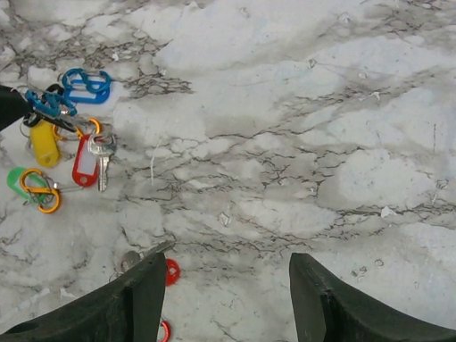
<question>To look directly at the silver key seen at <102, 146>, should a person sharing the camera's viewpoint turn right or left?</question>
<answer>left</answer>
<question>Reading the image line by line, starting at the top like a page of text, which of the blue clip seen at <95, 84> or the silver key seen at <102, 146> comes earlier?</question>
<answer>the blue clip</answer>
<question>If objects in the photo were listed from top to bottom, which of the silver key seen at <102, 146> or the blue clip would come later?</question>
<answer>the silver key</answer>
<question>Would the blue clip be on the left or right hand side of a person looking over the camera's shoulder?</question>
<answer>left</answer>
